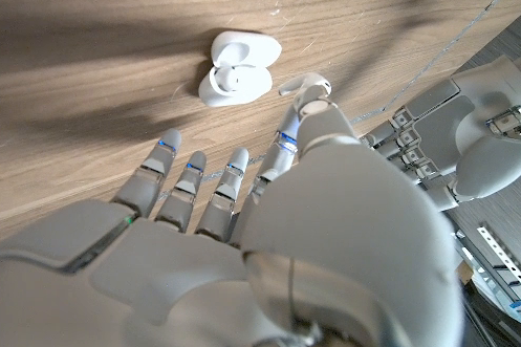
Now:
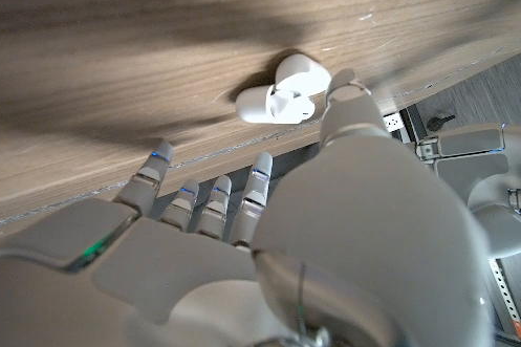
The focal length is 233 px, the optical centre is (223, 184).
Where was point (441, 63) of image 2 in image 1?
[378, 78]
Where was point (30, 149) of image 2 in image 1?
[8, 142]
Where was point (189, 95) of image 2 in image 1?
[146, 88]
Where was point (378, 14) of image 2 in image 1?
[285, 10]
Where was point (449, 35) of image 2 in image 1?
[364, 42]
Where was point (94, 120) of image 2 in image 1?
[64, 109]
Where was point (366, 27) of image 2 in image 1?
[281, 24]
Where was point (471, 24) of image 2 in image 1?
[378, 32]
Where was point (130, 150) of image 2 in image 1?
[105, 161]
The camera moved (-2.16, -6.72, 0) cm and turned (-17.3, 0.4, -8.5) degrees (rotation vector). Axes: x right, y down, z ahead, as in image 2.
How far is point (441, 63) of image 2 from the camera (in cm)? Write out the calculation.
In image 1: (378, 78)
Lens distortion: small, but non-square pixels can throw off triangulation
Estimated depth ≈ 30.3 cm
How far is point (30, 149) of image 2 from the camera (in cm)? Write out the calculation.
In image 1: (8, 142)
Lens distortion: small
Corrected for the turn = (8, 142) rotated by (17.3, -0.4, 8.5) degrees = (-9, 24)
Disparity in y = 24 − 149 = -125 px
Pixels from centre = 24 − 184 = -160 px
Depth = (focal length × move down − pixels from centre × move ahead) / disparity = (233 × (-6.72) − (-160) × 0) / (-125) = (-1565.76 − 0) / (-125) = -1565.76 / (-125) = 12.5 cm
